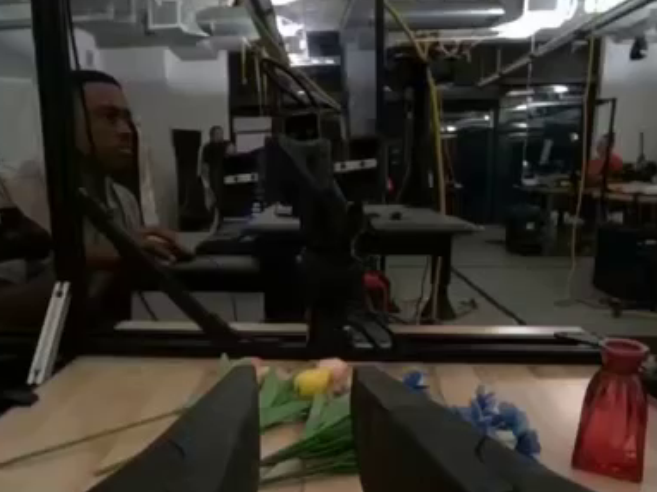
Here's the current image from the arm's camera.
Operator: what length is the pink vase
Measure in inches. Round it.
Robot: About 5 inches
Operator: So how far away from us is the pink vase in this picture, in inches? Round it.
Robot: About 18 inches
